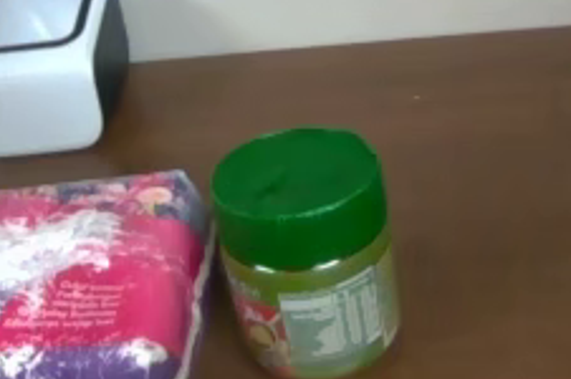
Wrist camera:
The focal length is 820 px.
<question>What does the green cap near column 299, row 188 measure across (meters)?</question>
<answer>Approx. 0.064 m.</answer>
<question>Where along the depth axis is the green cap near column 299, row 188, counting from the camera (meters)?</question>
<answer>Approx. 0.305 m.</answer>
